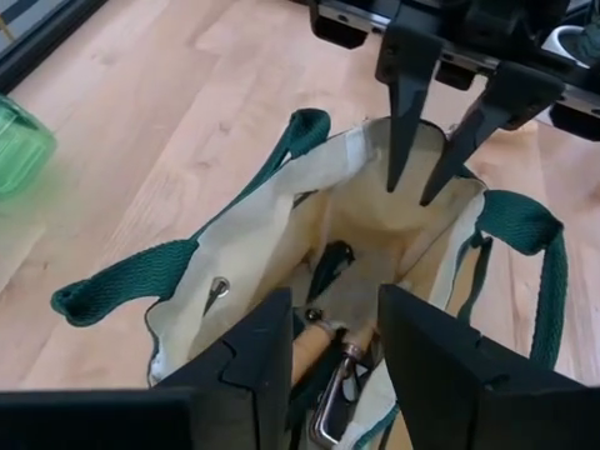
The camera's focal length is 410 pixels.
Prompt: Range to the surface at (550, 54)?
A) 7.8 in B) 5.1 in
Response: A) 7.8 in

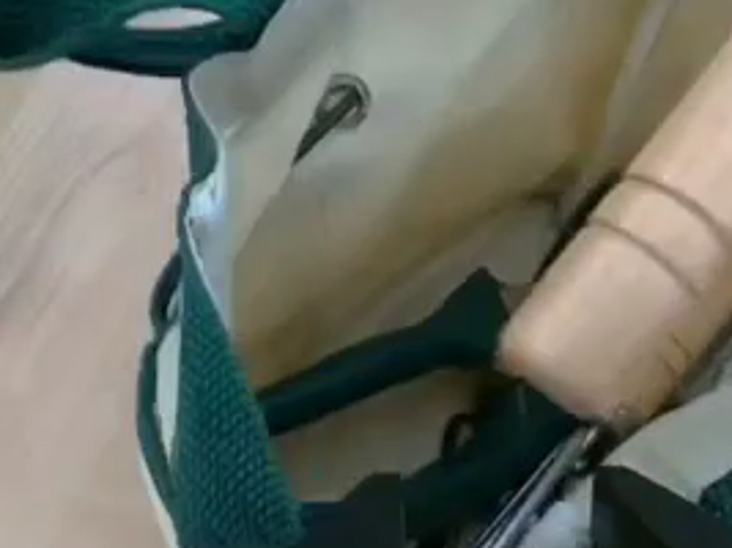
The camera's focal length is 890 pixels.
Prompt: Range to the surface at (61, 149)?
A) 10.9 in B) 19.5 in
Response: A) 10.9 in

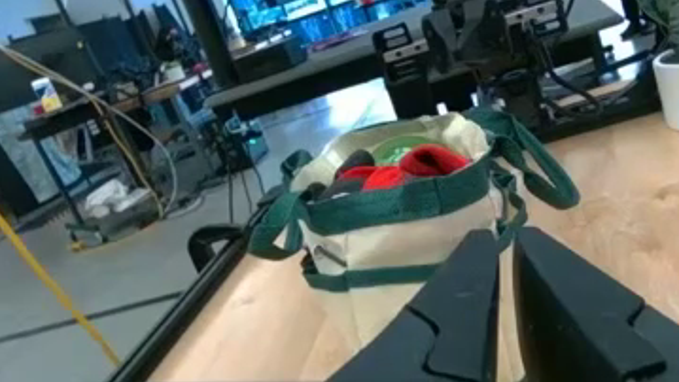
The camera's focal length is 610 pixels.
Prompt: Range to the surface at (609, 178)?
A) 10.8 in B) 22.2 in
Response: B) 22.2 in

